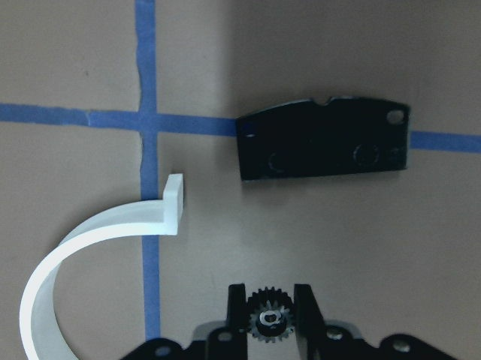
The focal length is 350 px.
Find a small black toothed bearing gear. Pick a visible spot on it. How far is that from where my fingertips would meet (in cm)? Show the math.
Where the fingertips would meet: pixel (269, 306), depth ≈ 16.0 cm
Small black toothed bearing gear: pixel (269, 305), depth ≈ 14.8 cm
Ahead = object depth − fingertip depth = 14.8 − 16.0 = -1.2 cm
Right of the fingertips ≈ -0.1 cm
Down from the fingertips ≈ -0.5 cm
Distance = √(ahead² + right² + down²) = √((-1.2)² + (-0.1)² + (-0.5)²) = 1.3 cm
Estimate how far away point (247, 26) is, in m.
0.173
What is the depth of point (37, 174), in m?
0.196
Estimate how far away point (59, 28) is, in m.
0.173
